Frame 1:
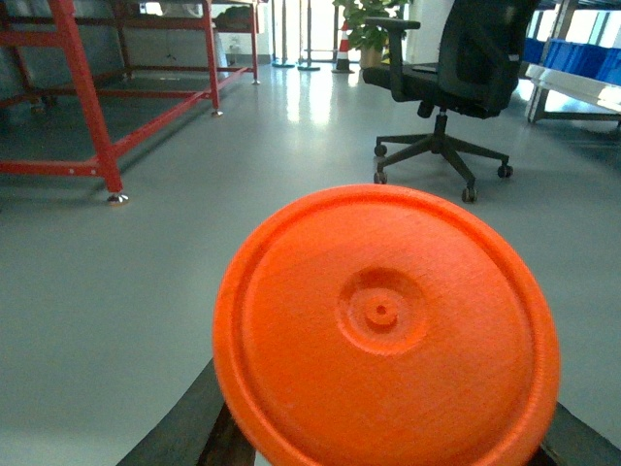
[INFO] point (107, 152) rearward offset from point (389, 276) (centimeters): 130.9
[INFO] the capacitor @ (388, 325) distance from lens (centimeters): 6.3
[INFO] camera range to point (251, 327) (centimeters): 6.3
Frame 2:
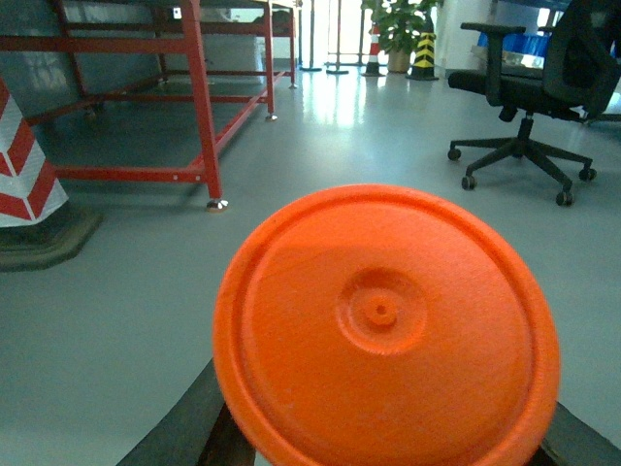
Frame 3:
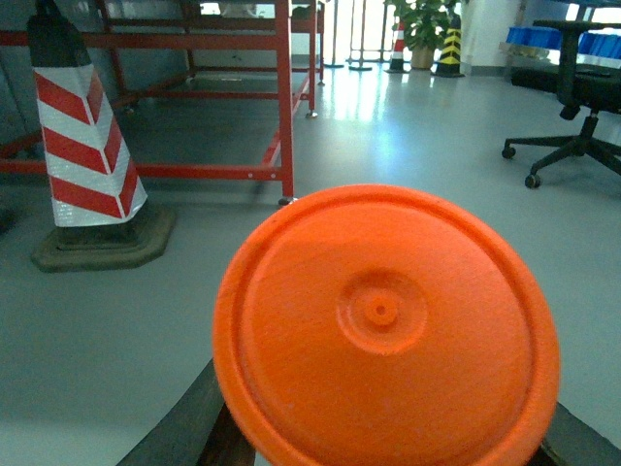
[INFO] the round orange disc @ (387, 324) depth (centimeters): 6.2
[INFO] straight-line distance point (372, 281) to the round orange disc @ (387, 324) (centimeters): 0.7
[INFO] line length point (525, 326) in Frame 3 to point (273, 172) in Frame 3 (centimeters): 136.3
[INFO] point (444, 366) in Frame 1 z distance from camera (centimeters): 6.2
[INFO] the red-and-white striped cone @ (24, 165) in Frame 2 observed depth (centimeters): 111.6
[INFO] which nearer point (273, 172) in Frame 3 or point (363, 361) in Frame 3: point (363, 361) in Frame 3
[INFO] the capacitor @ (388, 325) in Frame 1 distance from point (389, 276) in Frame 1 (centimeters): 0.8
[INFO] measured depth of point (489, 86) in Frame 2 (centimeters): 152.6
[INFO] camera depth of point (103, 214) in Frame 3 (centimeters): 110.4
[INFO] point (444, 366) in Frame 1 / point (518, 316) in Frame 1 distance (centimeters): 1.4
